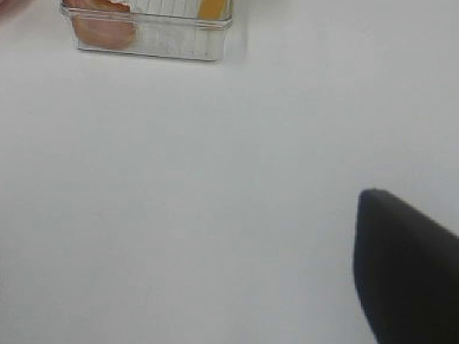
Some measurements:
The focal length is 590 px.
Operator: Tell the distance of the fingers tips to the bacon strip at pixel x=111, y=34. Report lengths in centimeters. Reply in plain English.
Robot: Straight-line range from the fingertips to the bacon strip at pixel x=111, y=34: 35 cm.
